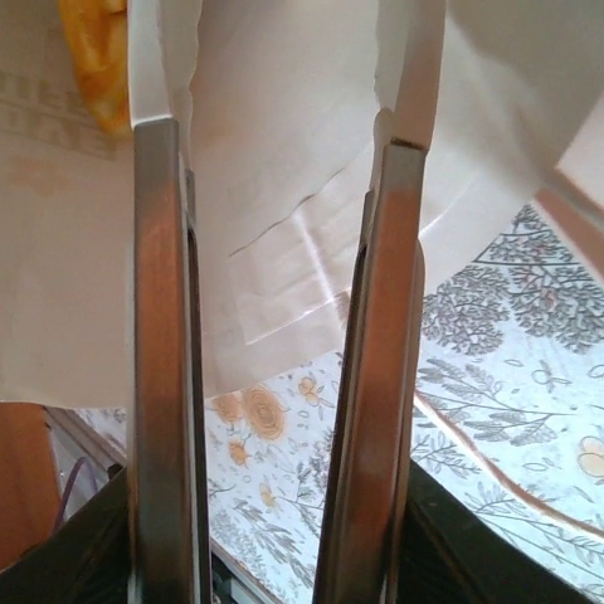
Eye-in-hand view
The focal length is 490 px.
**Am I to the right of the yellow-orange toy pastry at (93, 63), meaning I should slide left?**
Yes.

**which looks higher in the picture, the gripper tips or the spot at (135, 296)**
The spot at (135, 296).

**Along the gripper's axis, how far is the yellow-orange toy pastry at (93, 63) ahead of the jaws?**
0.165 meters.

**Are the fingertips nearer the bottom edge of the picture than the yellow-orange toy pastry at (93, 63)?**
Yes.

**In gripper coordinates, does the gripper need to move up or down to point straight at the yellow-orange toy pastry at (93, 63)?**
Up.

